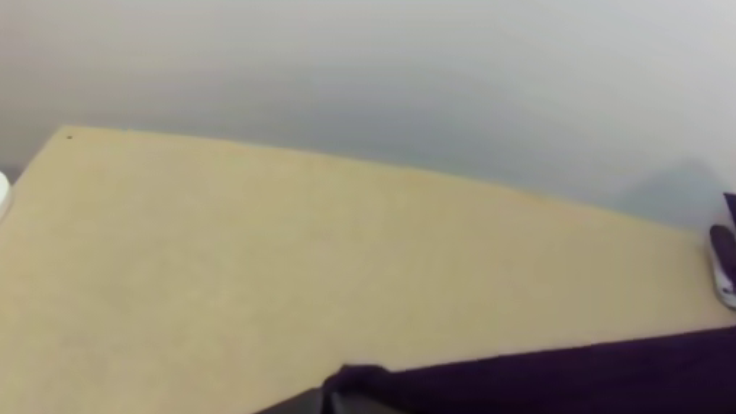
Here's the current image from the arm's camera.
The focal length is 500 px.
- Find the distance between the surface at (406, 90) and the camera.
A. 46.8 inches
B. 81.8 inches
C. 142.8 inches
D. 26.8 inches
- D
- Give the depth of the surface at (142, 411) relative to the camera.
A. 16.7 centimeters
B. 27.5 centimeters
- B
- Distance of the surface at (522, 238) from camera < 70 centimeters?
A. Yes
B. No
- A
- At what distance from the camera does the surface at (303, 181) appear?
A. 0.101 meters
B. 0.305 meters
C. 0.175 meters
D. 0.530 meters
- D
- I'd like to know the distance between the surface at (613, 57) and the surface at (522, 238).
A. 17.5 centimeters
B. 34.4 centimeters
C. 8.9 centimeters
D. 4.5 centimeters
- B
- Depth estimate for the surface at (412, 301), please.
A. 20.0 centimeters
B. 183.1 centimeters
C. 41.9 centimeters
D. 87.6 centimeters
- C
